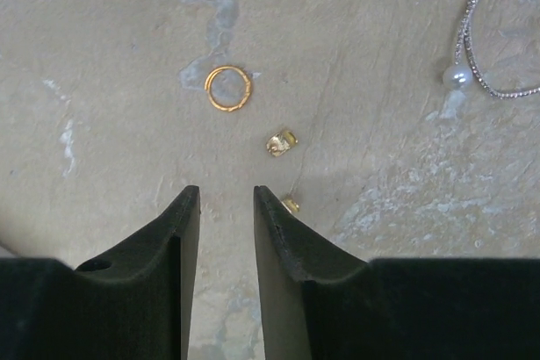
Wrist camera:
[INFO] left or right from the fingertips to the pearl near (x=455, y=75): right
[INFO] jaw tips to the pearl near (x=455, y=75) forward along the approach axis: 2.0 in
